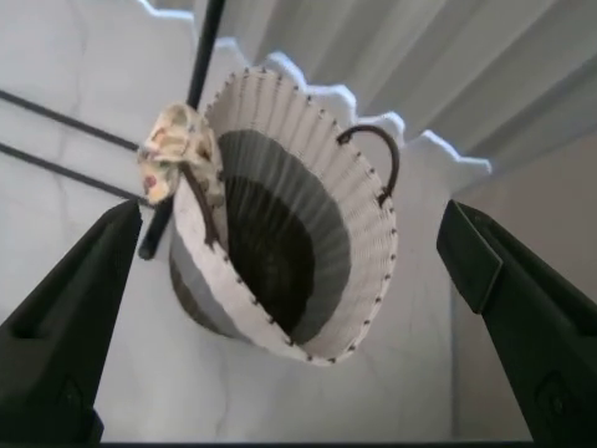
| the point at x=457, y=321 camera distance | 122.9 centimeters |
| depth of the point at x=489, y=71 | 121.5 centimeters |
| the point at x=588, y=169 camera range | 107.8 centimeters |
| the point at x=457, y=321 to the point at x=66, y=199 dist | 113.2 centimeters |
